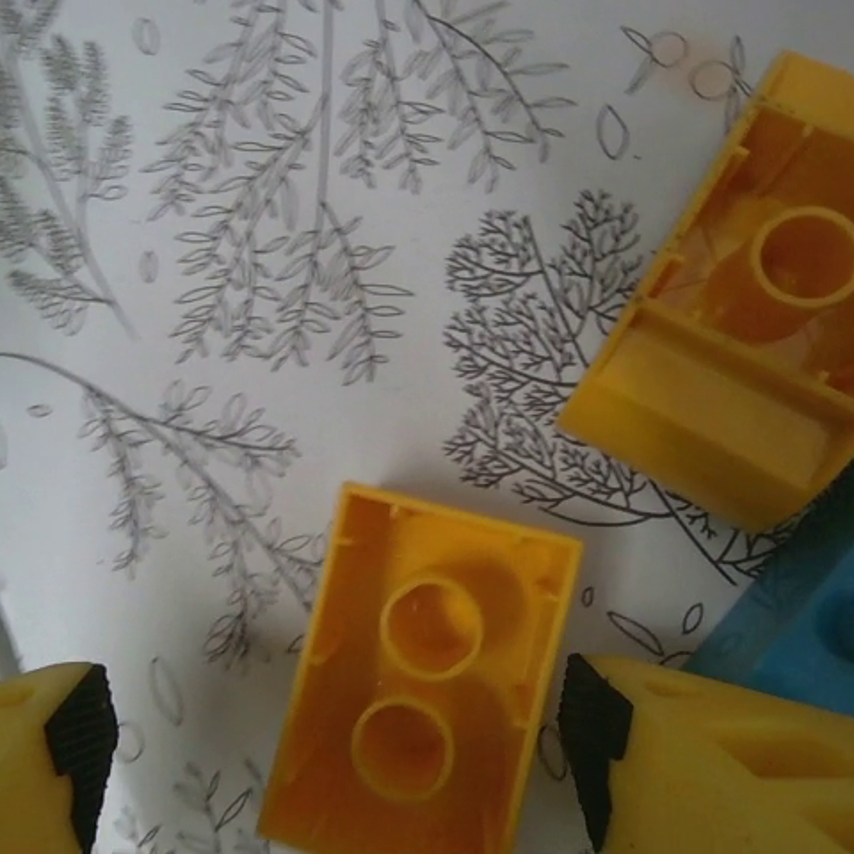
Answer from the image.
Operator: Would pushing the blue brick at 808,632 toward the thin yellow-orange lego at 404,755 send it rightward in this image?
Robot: no
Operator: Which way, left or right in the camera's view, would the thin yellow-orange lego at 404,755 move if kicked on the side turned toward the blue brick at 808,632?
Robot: left
